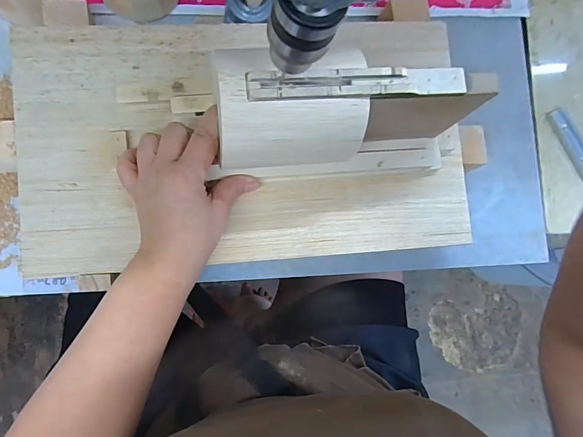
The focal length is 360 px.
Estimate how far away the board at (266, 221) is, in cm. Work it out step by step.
Edges: (17, 193), (461, 158)
True span: about 38.1 cm
Span in the image = sqrt((461 - 17)^2 + (193 - 158)^2) = 445 px
Distance from the camera = focal length * true span / span in the image = 360 * 38.1 / 445 = 30.8 cm
